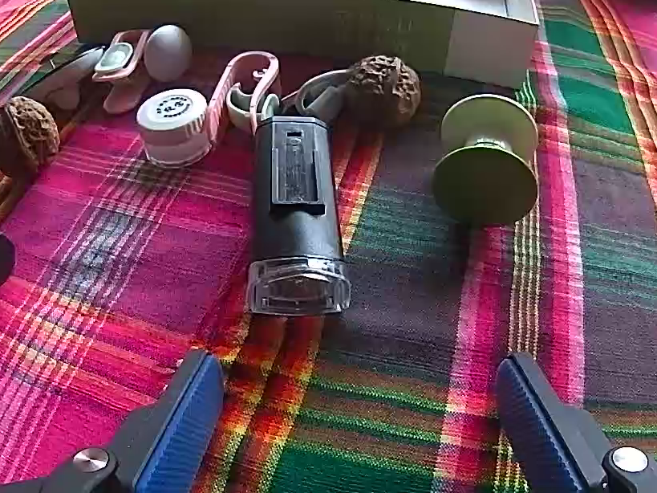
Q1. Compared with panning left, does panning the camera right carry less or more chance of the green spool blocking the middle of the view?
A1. more

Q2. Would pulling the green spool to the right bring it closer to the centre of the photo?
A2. no

